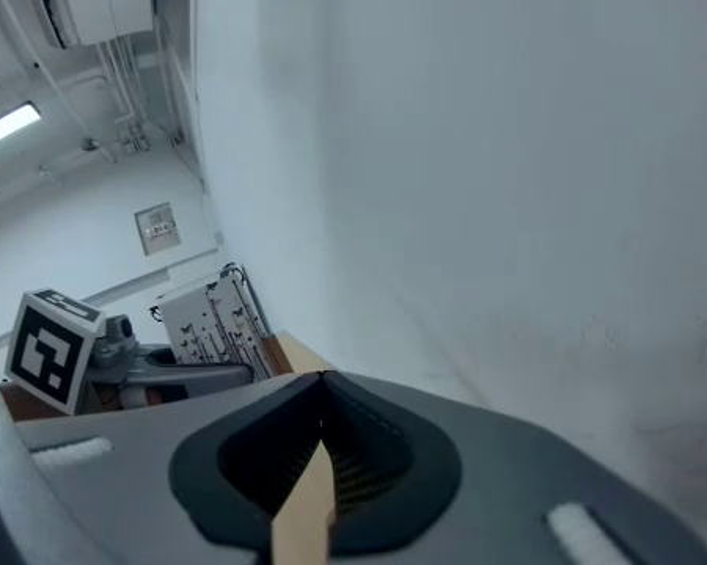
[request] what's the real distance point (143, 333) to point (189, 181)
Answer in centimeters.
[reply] ~193.2 centimeters
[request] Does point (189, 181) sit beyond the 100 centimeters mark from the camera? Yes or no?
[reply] Yes
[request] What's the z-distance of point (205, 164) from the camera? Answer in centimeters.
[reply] Somewhere near 157.1 centimeters.
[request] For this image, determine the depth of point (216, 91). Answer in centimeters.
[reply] I'd say 60.5 centimeters.
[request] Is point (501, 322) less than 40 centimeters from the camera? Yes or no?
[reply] Yes
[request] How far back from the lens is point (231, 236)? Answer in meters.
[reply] It's roughly 1.489 meters from the lens.
